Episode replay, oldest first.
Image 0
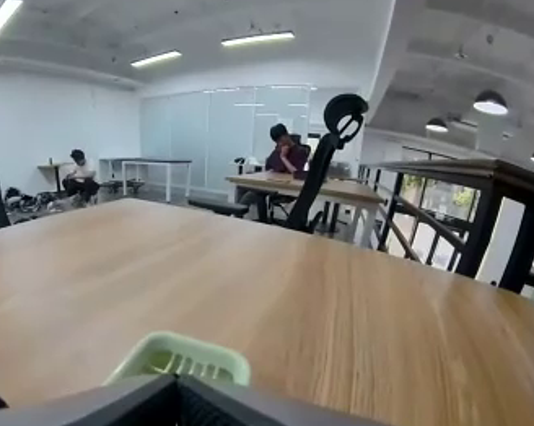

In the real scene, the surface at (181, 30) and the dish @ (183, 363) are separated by 5.93 metres, point to point.
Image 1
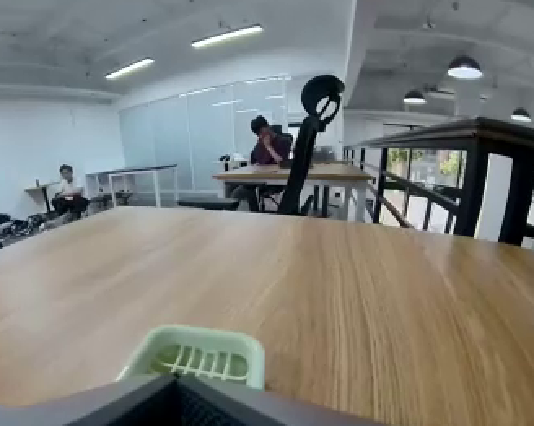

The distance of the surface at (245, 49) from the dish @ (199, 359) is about 5.70 metres.
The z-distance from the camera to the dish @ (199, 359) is 0.14 metres.
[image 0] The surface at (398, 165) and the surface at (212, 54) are 4.88 metres apart.
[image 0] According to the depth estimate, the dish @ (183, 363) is 0.15 metres from the camera.
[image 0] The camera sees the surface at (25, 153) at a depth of 3.19 metres.
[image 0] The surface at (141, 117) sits 5.60 metres from the camera.
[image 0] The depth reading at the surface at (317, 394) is 0.17 metres.
